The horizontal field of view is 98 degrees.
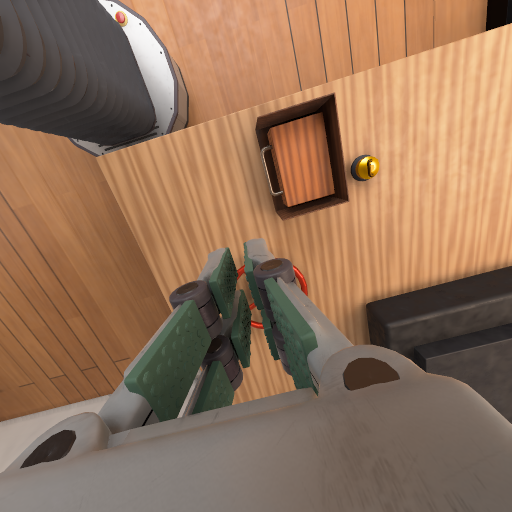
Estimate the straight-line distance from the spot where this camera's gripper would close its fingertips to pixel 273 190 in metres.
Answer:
0.53

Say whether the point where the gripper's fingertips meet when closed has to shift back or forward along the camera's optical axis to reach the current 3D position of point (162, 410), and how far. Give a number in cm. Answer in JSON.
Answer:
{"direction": "back", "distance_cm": 7.1}

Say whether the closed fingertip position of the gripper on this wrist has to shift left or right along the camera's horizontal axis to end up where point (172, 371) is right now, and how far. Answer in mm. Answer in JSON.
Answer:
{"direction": "left", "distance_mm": 19}

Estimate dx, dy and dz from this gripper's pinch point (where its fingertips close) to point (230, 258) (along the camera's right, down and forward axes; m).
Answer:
(-0.010, -0.020, 0.004)

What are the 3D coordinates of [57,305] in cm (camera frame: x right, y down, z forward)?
(-140.6, 35.1, 156.6)

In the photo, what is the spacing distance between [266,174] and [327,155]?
0.15m

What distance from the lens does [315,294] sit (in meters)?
0.74

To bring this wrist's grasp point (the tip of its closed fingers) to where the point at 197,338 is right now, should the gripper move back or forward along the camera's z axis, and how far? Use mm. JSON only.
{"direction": "back", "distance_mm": 49}

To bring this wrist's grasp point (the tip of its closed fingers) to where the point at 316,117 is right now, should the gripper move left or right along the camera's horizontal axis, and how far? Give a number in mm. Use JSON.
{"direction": "right", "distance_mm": 138}

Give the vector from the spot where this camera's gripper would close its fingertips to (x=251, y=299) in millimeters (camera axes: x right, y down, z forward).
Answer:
(-10, 124, 611)

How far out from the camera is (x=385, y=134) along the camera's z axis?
0.58 metres

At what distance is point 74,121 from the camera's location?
68.3 centimetres

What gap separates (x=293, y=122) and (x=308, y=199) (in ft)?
0.56

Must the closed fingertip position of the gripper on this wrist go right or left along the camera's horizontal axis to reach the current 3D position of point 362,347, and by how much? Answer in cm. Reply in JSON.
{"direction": "right", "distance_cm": 2.4}

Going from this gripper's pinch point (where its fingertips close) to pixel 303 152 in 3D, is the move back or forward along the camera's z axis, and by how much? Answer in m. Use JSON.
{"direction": "forward", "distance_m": 0.382}

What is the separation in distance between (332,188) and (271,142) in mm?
183

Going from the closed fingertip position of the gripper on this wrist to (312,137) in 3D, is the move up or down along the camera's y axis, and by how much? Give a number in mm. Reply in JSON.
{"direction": "up", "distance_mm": 289}

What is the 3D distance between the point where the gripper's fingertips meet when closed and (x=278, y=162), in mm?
458

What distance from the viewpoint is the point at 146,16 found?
105.7cm

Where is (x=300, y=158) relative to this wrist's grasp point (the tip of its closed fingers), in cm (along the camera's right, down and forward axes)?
(10.8, -24.8, 38.6)
